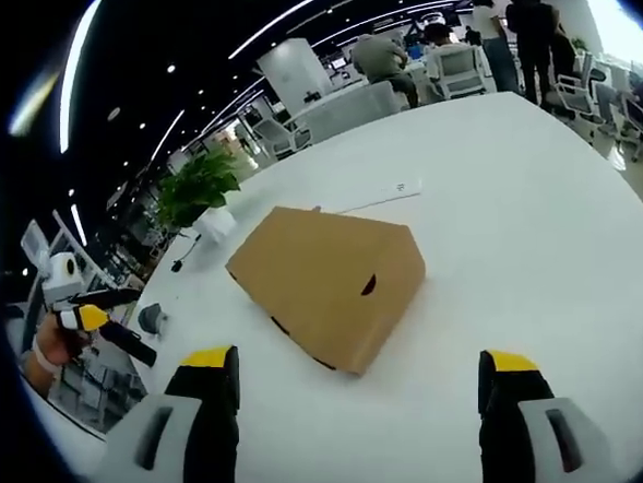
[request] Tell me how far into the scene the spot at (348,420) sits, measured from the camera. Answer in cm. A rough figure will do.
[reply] 20
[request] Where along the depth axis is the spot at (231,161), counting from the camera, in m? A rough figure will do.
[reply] 0.77
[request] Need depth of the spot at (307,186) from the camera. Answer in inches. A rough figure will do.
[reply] 28
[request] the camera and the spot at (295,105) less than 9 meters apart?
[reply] Yes
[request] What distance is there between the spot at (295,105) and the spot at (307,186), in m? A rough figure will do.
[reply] 5.43
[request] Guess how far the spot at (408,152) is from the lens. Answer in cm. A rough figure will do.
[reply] 53
